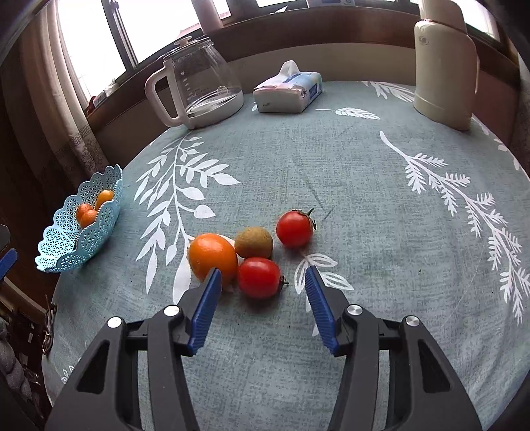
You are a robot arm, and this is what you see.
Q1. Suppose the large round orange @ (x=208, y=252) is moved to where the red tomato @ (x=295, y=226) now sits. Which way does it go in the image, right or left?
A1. right

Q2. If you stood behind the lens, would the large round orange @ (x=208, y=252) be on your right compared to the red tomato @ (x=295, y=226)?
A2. no

